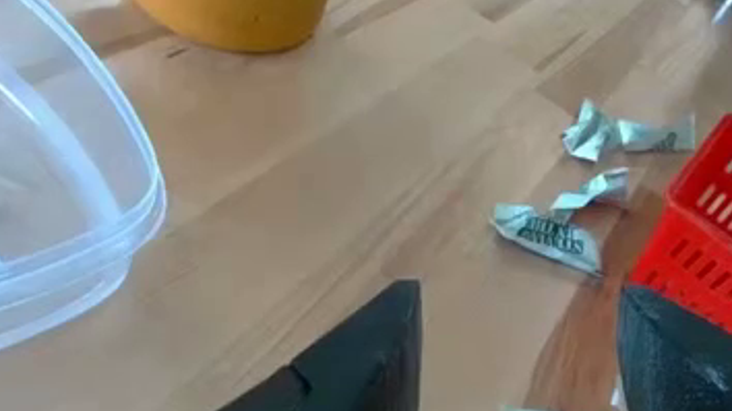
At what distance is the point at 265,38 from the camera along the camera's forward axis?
0.332m

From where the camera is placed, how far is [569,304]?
0.925 feet

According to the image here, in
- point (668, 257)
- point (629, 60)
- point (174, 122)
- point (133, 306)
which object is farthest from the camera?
point (629, 60)

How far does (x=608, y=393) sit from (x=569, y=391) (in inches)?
0.71

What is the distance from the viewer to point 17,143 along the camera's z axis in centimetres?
26.0

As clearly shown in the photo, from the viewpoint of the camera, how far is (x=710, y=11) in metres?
0.586

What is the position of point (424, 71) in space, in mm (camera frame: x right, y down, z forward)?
(34, -75, 374)

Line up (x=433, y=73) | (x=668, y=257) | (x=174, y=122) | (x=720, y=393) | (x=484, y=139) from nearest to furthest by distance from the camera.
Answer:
(x=720, y=393), (x=668, y=257), (x=174, y=122), (x=484, y=139), (x=433, y=73)

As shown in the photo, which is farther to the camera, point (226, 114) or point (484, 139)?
point (484, 139)

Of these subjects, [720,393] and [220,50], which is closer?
[720,393]

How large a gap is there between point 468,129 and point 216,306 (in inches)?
6.68

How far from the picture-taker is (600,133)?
0.374 m

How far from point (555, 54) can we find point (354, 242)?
0.777 ft

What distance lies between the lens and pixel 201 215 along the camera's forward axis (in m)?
0.262

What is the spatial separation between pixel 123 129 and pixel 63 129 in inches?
0.80

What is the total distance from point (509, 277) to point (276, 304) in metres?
0.101

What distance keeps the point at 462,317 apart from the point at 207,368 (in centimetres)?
9.7

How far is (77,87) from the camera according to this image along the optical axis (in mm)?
290

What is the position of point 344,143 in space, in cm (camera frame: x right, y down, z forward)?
(-0.9, -2.9, 31.3)

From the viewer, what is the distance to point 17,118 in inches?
10.55

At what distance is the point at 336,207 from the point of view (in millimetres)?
284

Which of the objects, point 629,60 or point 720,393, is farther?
point 629,60

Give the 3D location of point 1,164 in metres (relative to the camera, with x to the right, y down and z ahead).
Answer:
(-0.124, -0.014, 0.250)
